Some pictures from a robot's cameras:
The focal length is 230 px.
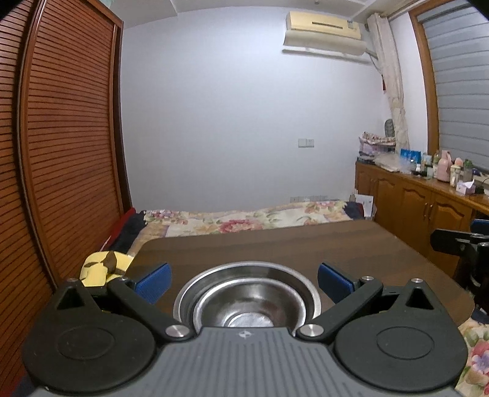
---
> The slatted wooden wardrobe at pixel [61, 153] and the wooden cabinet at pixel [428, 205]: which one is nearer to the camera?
The slatted wooden wardrobe
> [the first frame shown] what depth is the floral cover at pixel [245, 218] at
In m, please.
About 1.46 m
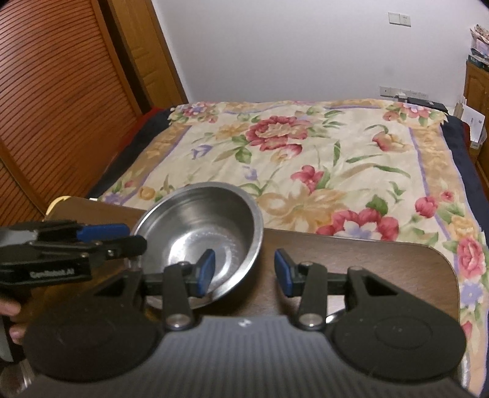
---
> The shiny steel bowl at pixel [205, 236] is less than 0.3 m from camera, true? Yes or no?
Yes
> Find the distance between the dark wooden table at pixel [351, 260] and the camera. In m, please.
About 0.17 m
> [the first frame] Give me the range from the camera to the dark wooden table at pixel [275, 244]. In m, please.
About 0.55 m
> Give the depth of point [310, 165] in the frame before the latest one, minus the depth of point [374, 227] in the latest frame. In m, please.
1.78 m
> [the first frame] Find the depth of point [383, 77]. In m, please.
About 1.71 m
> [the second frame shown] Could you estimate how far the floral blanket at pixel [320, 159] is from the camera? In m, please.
About 0.68 m
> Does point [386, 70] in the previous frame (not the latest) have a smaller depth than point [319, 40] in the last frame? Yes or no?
No
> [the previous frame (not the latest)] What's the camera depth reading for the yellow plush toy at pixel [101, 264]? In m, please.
About 0.54 m
